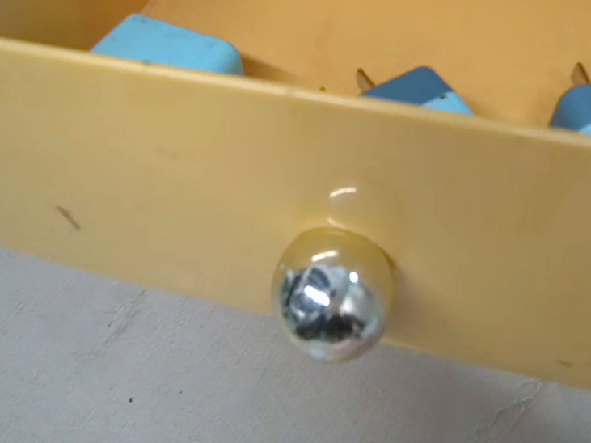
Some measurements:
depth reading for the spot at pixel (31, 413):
24 centimeters.
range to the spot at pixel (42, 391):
25 centimeters.
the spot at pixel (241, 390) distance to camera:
24 centimeters.
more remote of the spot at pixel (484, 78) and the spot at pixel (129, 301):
The spot at pixel (129, 301).
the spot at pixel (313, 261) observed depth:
10 centimeters.
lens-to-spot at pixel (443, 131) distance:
8 centimeters.
